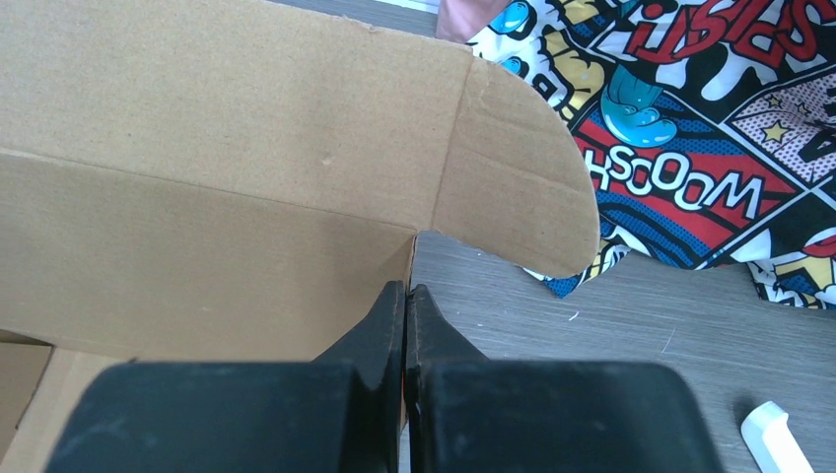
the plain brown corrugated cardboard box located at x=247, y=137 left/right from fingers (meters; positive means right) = -0.046
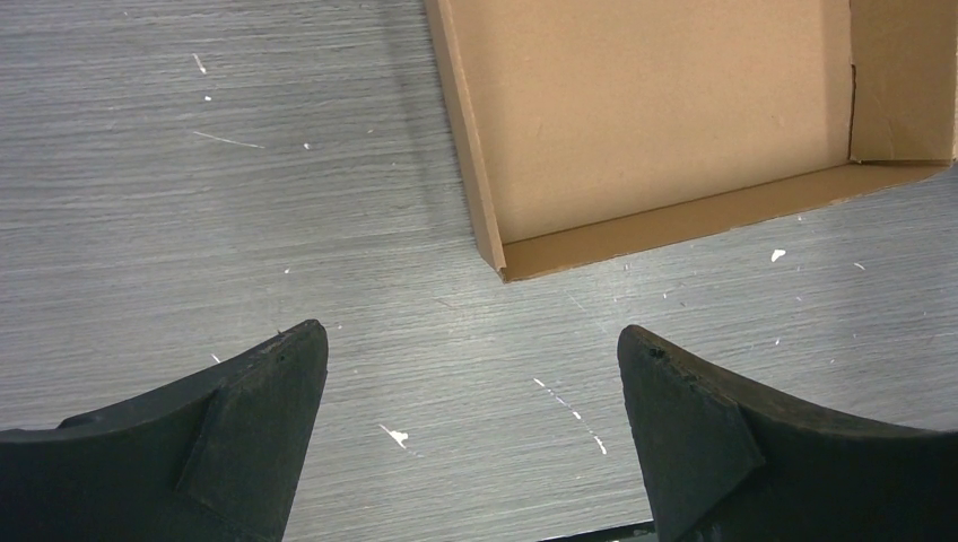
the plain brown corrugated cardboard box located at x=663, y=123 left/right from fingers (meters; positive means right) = +0.115
